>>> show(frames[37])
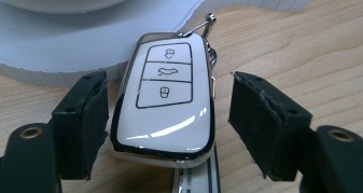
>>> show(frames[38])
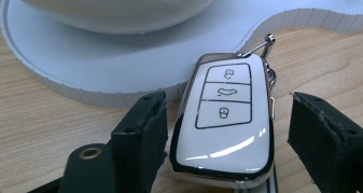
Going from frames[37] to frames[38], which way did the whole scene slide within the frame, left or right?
Right.
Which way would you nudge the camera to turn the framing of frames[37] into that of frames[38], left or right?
Left.
